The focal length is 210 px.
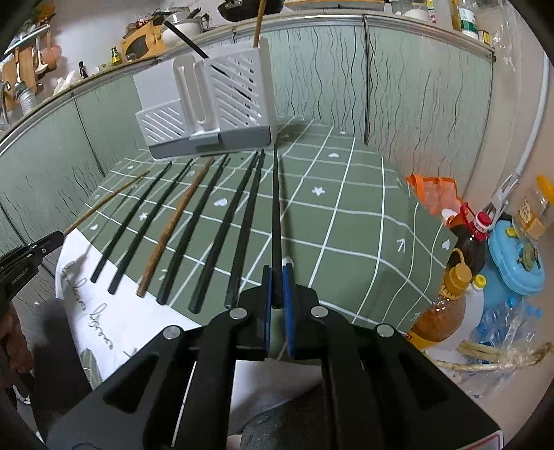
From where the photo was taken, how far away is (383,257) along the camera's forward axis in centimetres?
16.2

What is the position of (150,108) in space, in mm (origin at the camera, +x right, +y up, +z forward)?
(-210, 191, 278)

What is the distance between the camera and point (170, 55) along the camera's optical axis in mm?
640

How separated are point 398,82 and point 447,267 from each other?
520 millimetres

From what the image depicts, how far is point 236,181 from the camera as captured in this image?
10.36 inches

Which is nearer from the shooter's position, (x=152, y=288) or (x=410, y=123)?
(x=152, y=288)

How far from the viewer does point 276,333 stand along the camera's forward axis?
0.420ft

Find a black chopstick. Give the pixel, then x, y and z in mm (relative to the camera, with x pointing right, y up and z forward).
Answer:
(276, 222), at (1, -1, 199)

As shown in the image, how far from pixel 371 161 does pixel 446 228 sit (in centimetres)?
14.1

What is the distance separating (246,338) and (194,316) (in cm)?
9.2

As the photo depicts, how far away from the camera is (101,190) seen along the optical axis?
1.043 ft

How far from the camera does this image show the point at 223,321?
74 millimetres

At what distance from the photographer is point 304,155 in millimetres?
299

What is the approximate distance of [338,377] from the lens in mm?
48

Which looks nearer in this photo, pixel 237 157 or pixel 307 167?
pixel 307 167

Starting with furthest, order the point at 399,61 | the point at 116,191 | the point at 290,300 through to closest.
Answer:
1. the point at 399,61
2. the point at 116,191
3. the point at 290,300

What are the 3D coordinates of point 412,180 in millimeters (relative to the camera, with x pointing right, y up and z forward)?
(396, 119, 512)

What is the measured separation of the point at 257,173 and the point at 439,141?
0.63 m
